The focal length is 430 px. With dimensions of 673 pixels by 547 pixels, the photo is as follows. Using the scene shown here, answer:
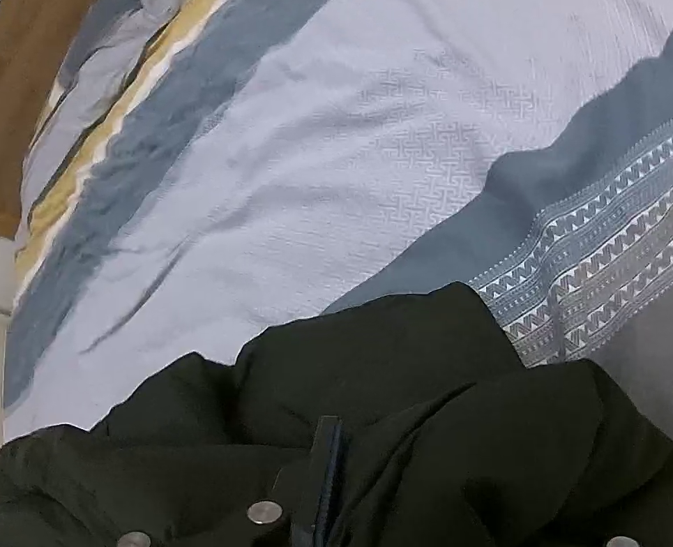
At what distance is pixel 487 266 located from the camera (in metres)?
0.203

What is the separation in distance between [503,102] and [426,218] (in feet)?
0.278

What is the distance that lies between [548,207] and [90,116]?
107.1 centimetres

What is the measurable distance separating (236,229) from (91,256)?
1.319 feet

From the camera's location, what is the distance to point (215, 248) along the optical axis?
0.362 metres

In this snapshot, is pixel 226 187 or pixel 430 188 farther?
pixel 226 187

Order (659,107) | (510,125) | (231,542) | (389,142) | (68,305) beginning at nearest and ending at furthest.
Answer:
(231,542)
(659,107)
(510,125)
(389,142)
(68,305)

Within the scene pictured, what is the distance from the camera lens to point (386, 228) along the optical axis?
0.249 meters

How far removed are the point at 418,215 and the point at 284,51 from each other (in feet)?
0.909

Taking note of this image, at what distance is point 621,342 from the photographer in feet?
0.491

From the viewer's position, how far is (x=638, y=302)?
0.150 metres

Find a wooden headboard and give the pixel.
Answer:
(21, 19)

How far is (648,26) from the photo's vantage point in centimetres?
17.5

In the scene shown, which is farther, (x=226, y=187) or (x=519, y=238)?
(x=226, y=187)

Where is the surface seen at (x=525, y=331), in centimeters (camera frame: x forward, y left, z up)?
(18.1, -8.6, -2.5)

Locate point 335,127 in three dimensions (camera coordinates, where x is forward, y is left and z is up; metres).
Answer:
(0.308, 0.002, 0.109)

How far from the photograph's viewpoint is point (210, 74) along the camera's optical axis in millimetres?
520

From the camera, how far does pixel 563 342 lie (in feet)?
0.549
